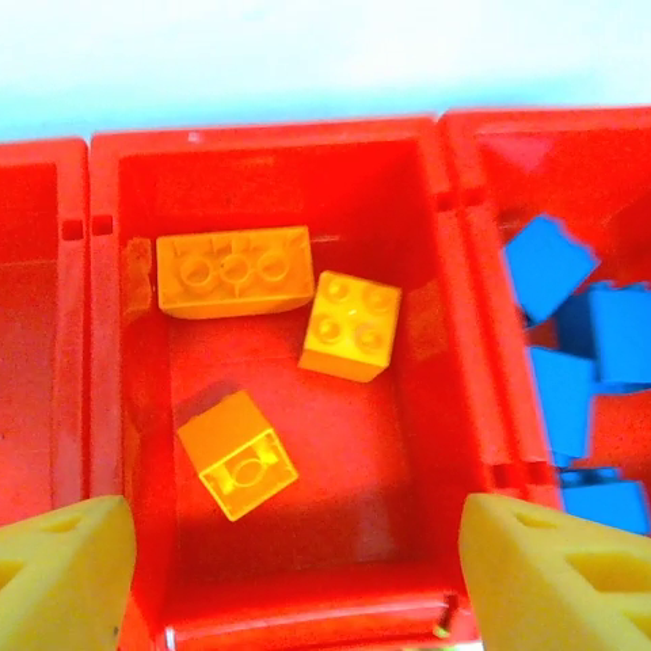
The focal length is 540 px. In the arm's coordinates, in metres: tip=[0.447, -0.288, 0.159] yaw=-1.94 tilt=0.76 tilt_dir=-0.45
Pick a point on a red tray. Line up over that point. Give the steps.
Red tray: pixel (103, 341)
Going straight down, the gripper lands at: (273, 508)
Error right in the image ≈ -0.053 m
Error up in the image ≈ 0.050 m
Image right, in the arm's axes = (cos(yaw), sin(yaw)) = (cos(-1.94), sin(-1.94)) = (-0.361, -0.933)
Image up, in the arm's axes = (-sin(yaw), cos(yaw)) = (0.933, -0.361)
Move = error right * image right + error up * image up = -0.053 * (-0.361, -0.933) + 0.050 * (0.933, -0.361) = (0.066, 0.031) m
Goal = tip + move = (0.447, -0.288) + (0.066, 0.031) = (0.513, -0.257) m
Length of the move = sqrt(0.066^2 + 0.031^2) = 0.073 m
Lined up to begin with (within 0.02 m)? 0.073 >= 0.02, so no
